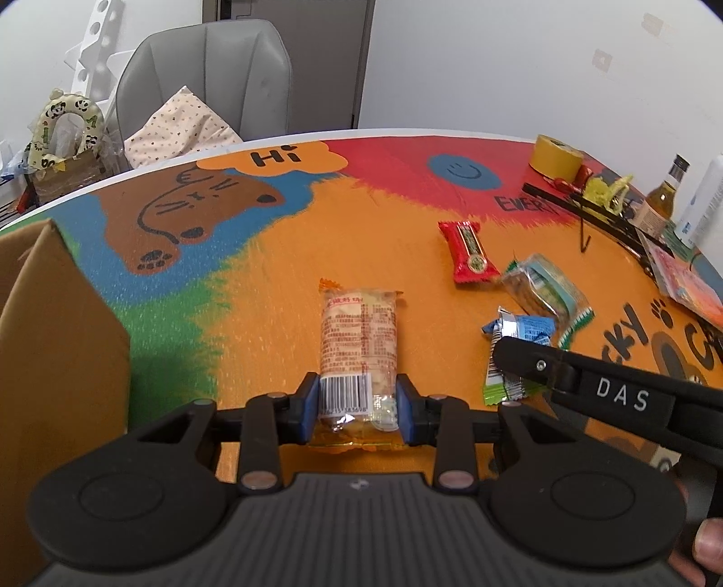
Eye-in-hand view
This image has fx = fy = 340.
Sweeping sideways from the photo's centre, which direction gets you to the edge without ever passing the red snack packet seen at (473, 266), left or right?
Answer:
left
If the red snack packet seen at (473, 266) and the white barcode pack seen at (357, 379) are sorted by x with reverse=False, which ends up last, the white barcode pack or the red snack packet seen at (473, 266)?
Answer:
the red snack packet
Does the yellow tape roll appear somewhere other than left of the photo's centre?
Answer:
yes
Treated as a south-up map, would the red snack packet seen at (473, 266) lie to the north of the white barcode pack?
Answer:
no
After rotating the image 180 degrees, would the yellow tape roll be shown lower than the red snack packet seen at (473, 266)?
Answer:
yes
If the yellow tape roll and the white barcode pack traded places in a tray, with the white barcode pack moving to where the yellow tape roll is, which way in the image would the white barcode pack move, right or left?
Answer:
right
